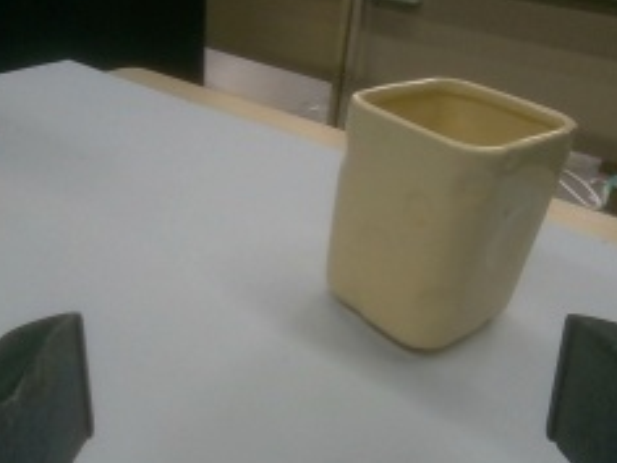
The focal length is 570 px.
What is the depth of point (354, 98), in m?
0.256
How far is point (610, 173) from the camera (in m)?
2.065
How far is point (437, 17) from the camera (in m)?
1.495
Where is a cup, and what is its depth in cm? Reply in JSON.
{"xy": [448, 207], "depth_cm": 23.3}
